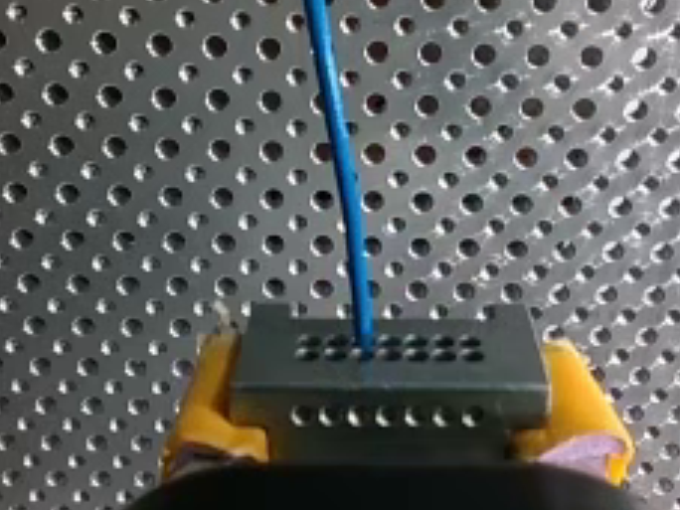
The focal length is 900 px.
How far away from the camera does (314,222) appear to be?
1.189ft

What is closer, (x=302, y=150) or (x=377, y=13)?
(x=377, y=13)

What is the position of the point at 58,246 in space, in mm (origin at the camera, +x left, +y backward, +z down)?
(114, -369, -4)

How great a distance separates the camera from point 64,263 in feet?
1.222

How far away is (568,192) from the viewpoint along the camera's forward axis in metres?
0.355

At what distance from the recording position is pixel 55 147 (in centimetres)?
35.3

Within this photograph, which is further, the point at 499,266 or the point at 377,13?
the point at 499,266

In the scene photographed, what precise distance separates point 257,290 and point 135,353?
0.202 ft

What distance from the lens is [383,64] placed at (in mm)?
334

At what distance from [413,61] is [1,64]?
0.499 feet

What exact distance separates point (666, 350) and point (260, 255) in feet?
0.593

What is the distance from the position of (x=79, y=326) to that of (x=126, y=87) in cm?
10.9

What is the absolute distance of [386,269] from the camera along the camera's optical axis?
0.373 m

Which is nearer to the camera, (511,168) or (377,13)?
(377,13)

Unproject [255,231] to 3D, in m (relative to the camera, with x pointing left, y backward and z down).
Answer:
(0.034, -0.365, -0.010)

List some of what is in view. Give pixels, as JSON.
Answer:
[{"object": "grey connector", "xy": [389, 374]}]

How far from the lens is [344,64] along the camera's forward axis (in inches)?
13.20

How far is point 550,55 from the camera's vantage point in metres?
0.332
